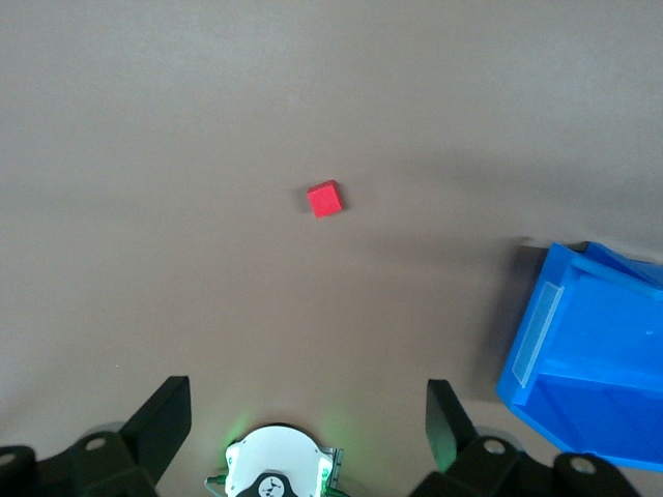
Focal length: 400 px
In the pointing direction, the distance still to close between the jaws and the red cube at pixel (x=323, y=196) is 360 millimetres.
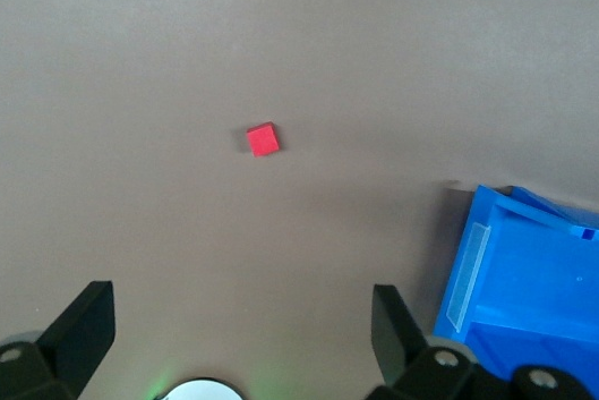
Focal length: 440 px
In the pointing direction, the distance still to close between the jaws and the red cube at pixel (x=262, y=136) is 438 millimetres.
